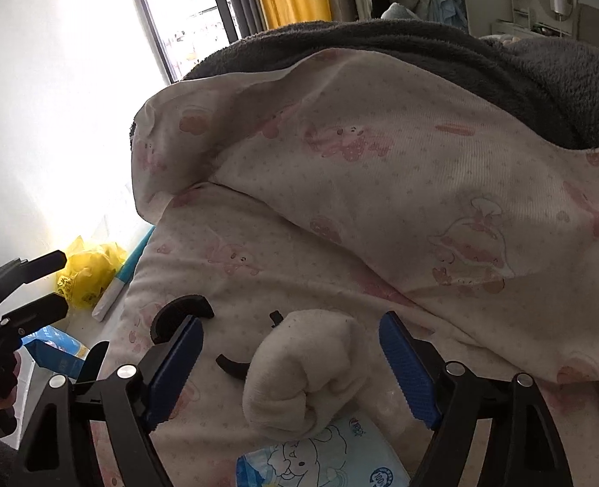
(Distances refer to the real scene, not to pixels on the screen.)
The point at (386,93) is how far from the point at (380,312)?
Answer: About 6.5 in apart.
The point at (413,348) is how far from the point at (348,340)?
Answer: About 1.2 in apart.
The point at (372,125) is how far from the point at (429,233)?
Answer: About 3.5 in apart.
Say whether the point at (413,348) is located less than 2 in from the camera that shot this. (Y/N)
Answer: N.
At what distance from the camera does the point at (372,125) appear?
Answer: That's 6.9 in.
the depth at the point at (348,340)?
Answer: Roughly 4.3 in.
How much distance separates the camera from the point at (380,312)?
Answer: 6.5 in from the camera.
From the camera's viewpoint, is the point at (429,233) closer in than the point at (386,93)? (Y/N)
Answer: Y.
